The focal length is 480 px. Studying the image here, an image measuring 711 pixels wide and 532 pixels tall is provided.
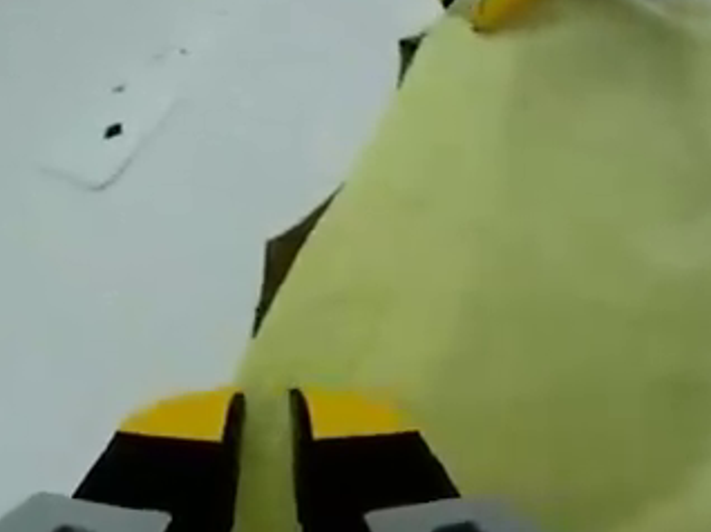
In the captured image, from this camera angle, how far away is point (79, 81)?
8.92 inches

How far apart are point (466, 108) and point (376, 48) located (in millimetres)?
64

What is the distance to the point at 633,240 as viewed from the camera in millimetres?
142

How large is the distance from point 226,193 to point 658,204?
163 mm

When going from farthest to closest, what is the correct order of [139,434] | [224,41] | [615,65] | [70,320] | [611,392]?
[224,41]
[615,65]
[70,320]
[611,392]
[139,434]

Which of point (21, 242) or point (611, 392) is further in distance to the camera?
point (21, 242)

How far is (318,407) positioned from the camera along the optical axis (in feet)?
0.341

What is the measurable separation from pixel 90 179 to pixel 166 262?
0.217ft

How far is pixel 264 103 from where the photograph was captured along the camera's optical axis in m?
0.198

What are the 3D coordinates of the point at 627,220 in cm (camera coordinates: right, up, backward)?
(9.6, 1.1, -14.7)

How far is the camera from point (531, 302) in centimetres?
13.7

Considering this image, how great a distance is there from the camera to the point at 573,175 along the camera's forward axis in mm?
158

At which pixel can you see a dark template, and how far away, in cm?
(280, 258), 15.4 cm

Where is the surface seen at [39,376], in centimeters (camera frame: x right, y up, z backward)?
(-10.6, -4.4, -13.7)

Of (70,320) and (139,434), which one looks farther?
(70,320)

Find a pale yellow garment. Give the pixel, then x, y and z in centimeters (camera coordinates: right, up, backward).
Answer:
[586,267], at (7.4, -0.3, -14.0)

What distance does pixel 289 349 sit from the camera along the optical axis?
134 mm

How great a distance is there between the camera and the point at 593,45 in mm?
191

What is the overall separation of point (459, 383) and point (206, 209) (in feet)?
0.357
